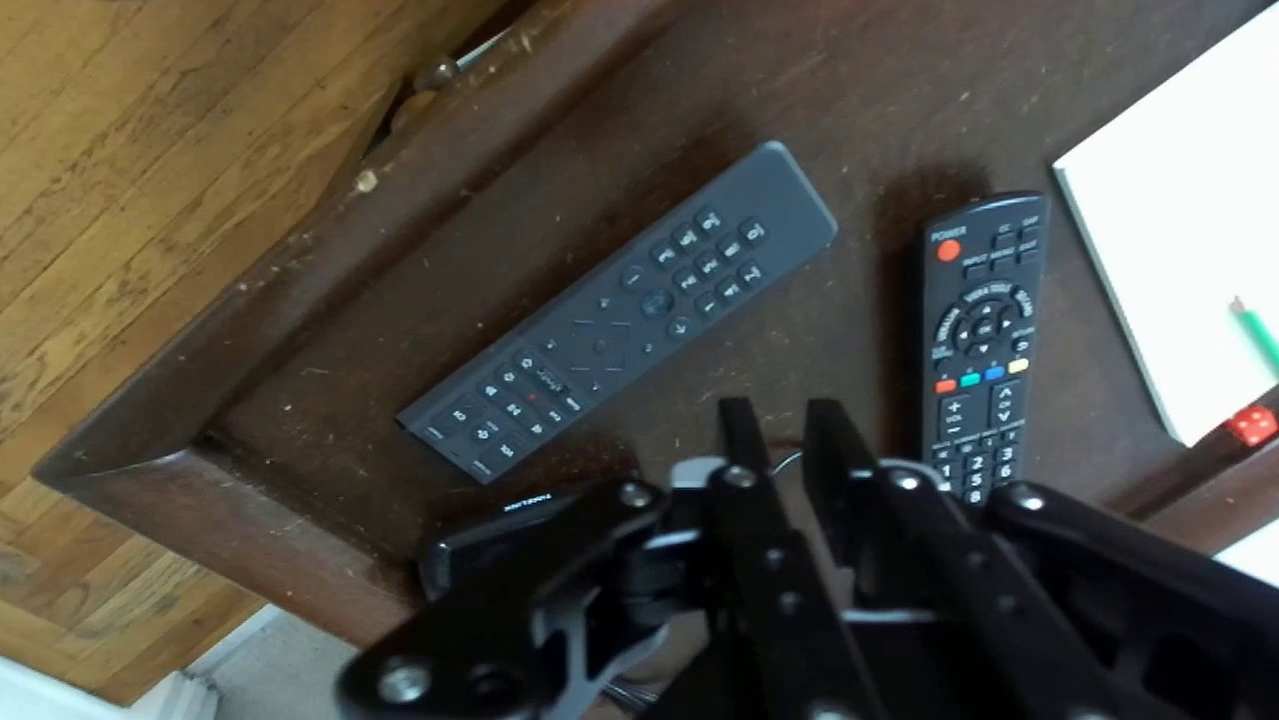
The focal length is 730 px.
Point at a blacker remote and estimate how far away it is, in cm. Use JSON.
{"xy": [984, 329], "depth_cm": 28.7}
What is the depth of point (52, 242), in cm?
88.7
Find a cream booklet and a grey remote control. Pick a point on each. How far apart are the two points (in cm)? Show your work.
Cream booklet: pixel (1178, 219), depth ~ 30.1 cm
Grey remote control: pixel (619, 315), depth ~ 26.0 cm
Offset in the image plane ~ 23.2 cm
Depth offset = 30.1 - 26.0 = 4.1 cm
Distance = sqrt(offset in the image plane**2 + depth offset**2) = sqrt(23.2**2 + 4.1**2) = 23.6 cm
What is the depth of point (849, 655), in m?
0.08
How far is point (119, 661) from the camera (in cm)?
129.4
